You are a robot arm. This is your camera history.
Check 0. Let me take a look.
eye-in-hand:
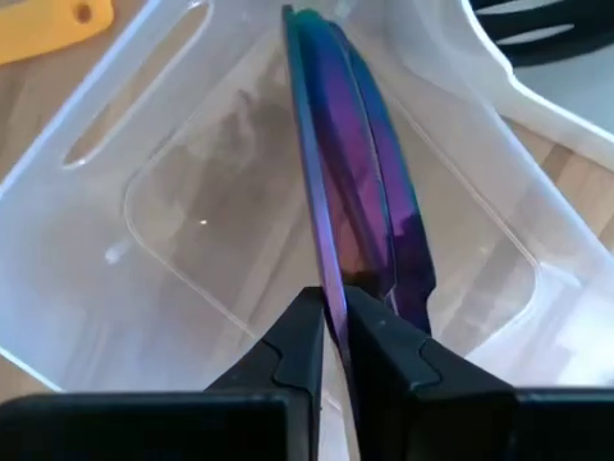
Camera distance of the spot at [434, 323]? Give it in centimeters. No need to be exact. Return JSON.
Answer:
{"estimate_cm": 21}
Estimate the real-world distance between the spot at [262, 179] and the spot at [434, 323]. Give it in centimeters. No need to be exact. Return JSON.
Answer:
{"estimate_cm": 11}
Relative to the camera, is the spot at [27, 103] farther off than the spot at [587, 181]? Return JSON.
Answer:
{"estimate": false}
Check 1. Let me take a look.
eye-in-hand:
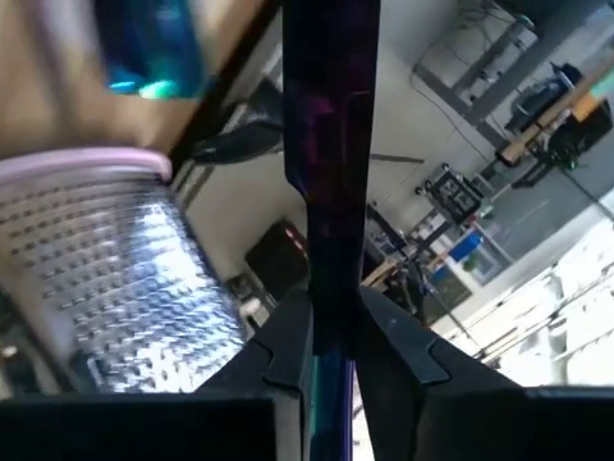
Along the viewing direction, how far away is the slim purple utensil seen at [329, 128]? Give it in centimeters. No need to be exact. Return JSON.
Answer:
{"estimate_cm": 8}
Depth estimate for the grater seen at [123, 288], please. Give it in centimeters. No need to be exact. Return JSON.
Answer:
{"estimate_cm": 23}
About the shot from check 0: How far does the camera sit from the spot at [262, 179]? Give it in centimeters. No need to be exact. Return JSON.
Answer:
{"estimate_cm": 18}
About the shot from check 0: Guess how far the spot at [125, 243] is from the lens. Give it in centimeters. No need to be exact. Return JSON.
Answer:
{"estimate_cm": 18}
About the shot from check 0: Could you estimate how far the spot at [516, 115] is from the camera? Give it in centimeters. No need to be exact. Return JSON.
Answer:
{"estimate_cm": 18}
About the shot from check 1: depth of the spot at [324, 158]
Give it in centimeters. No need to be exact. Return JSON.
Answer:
{"estimate_cm": 9}
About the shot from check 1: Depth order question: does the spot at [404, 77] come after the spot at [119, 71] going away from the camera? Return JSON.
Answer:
{"estimate": true}
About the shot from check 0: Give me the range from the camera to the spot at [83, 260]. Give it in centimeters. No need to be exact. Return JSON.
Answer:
{"estimate_cm": 18}
